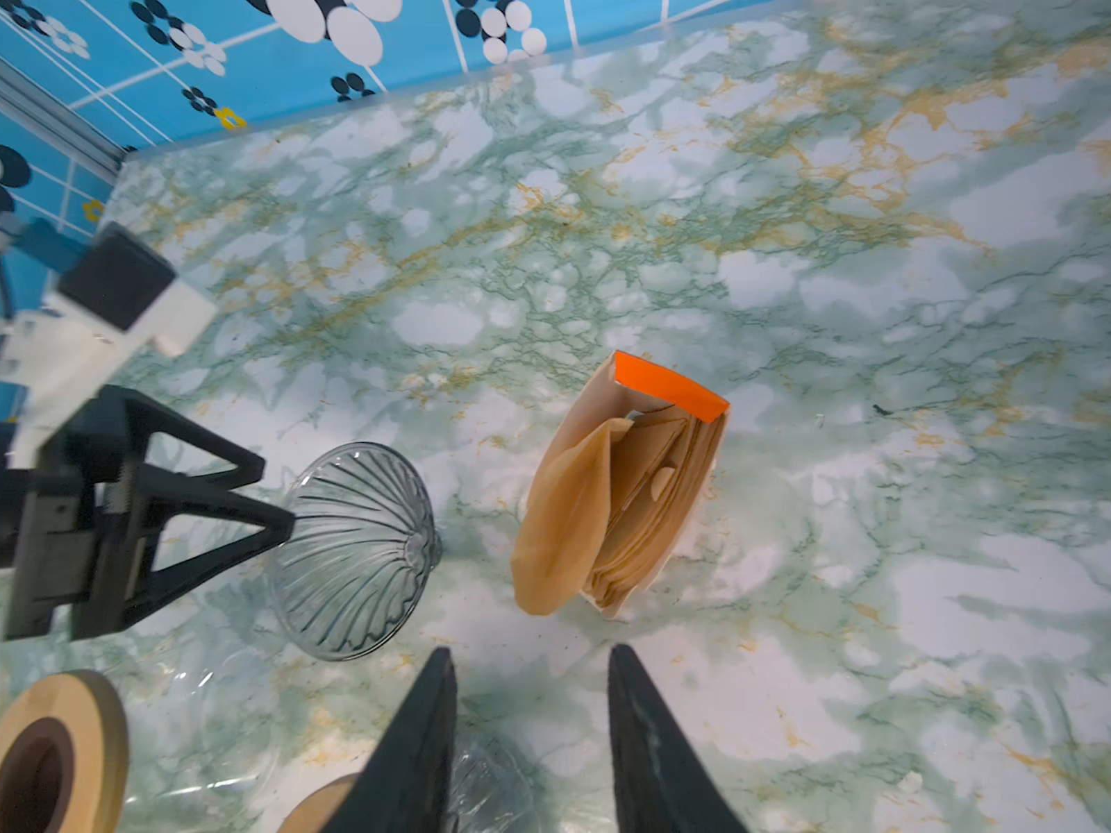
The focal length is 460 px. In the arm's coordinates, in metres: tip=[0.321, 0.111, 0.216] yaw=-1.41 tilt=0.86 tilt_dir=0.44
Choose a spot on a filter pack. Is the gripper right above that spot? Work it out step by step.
Filter pack: pixel (619, 497)
Going straight down, the gripper lands at: (630, 615)
Offset right in the image ≈ 0.007 m, ignoring height (the point only appears left of the landing spot because of the viewpoint)
Offset up in the image ≈ 0.052 m
Image right, in the arm's axes = (cos(yaw), sin(yaw)) = (cos(-1.41), sin(-1.41)) = (0.160, -0.987)
Image up, in the arm's axes = (-sin(yaw), cos(yaw)) = (0.987, 0.160)
Move = offset right × image right + offset up × image up = 0.007 × (0.160, -0.987) + 0.052 × (0.987, 0.160) = (0.052, 0.001) m
Goal = tip + move = (0.321, 0.111) + (0.052, 0.001) = (0.373, 0.112) m
Distance to move = √(0.052² + 0.001²) = 0.052 m
Lined up (within 0.02 m)? 0.052 ≥ 0.02, so no
